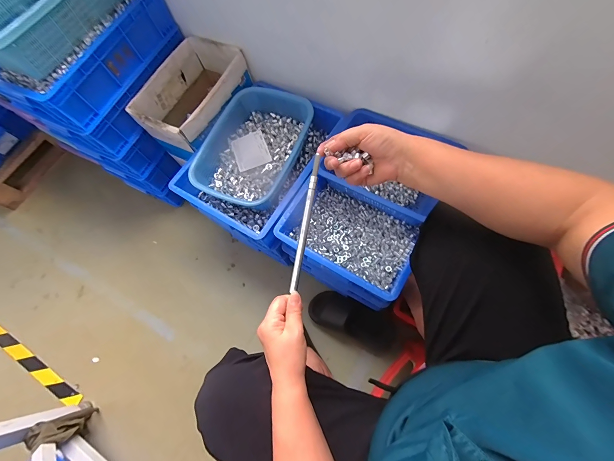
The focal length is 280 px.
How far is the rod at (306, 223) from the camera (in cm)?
39.5
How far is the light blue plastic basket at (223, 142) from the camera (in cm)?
74.5
